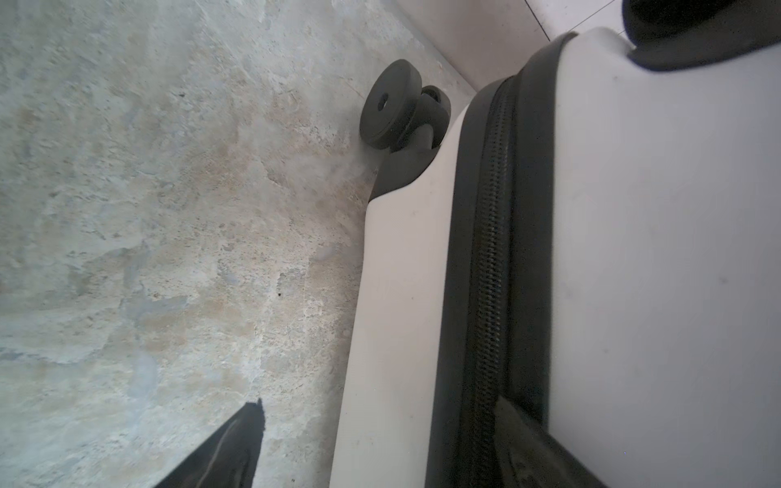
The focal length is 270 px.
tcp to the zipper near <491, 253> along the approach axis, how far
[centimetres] About 2.5 cm along the axis.
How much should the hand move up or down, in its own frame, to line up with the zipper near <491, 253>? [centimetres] It's 4.6 cm up in the gripper's frame.
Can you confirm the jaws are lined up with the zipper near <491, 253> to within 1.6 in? No.
